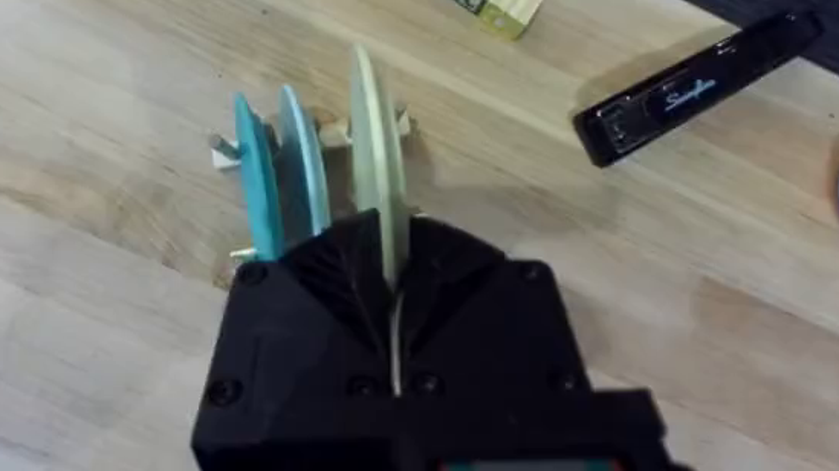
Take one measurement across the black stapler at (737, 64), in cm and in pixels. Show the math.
Physical size ≈ 18.3 cm
Edges: (583, 144), (821, 22)
Size in the image = sqrt((821 - 583)^2 + (144 - 22)^2) = 267 px
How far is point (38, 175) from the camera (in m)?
0.349
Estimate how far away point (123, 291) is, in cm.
35.0
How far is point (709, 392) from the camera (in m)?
0.389
